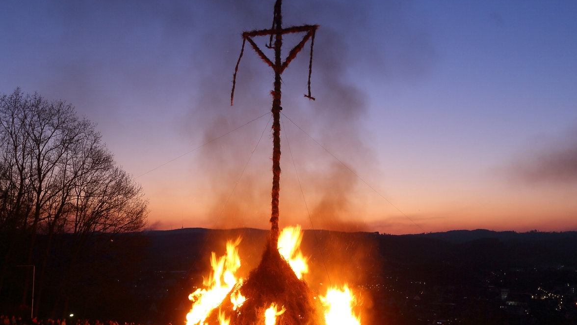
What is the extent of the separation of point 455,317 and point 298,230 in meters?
41.1

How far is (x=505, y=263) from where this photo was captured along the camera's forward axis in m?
76.1

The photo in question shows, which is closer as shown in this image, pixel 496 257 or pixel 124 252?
pixel 124 252

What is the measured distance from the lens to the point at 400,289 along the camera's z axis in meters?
60.2

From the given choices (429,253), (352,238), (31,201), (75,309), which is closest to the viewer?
(352,238)

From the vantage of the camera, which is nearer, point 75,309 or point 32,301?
point 32,301

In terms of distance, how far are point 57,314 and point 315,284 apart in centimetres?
2840

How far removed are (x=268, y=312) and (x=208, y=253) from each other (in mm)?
7571

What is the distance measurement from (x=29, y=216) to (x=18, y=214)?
2.26 feet

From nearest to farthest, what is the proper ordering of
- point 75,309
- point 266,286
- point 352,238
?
point 266,286
point 352,238
point 75,309

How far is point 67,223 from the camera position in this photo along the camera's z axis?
3570 cm

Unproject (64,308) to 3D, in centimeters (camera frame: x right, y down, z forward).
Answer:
(-1639, 1068, 3571)

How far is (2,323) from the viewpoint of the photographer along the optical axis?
78.6 feet

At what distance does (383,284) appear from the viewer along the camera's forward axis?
62482 millimetres

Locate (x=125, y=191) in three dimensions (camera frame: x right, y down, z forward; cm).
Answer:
(-1232, 220, 3702)

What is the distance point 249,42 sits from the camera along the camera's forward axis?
16.5 metres

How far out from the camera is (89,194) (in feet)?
117

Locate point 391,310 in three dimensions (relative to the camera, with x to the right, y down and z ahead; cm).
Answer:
(1029, 1465, 4669)

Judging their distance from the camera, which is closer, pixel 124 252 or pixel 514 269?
pixel 124 252

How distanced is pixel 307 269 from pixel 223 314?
385 cm

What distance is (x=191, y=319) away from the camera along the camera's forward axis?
18.0 m

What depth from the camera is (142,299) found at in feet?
174

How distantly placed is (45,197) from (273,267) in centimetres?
2484
